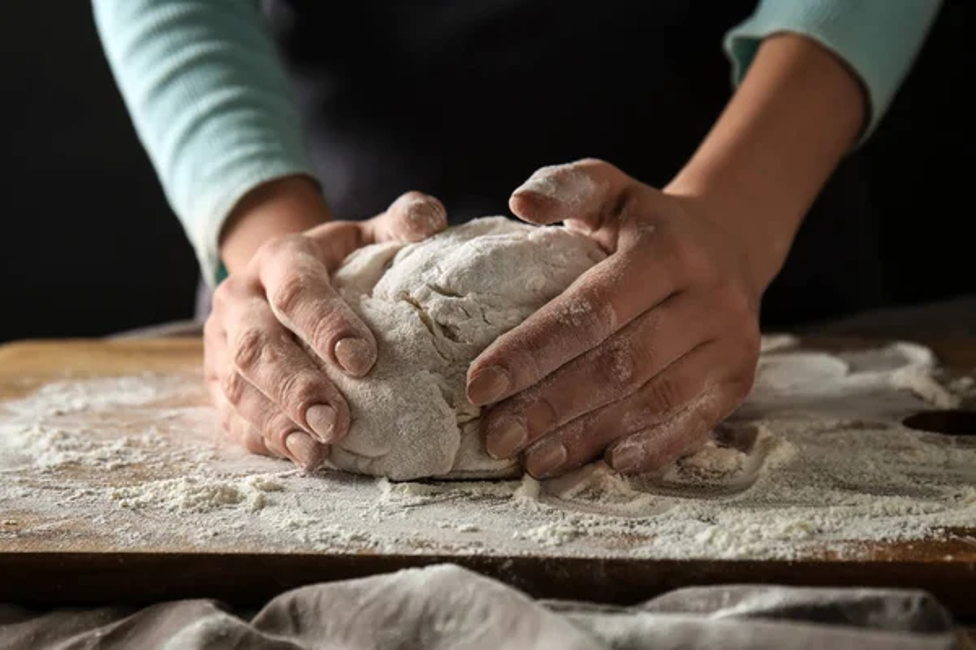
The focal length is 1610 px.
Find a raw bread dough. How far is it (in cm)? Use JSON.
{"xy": [443, 340], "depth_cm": 88.5}
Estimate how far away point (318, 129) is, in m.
1.30
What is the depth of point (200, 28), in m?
1.17
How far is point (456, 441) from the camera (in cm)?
86.3
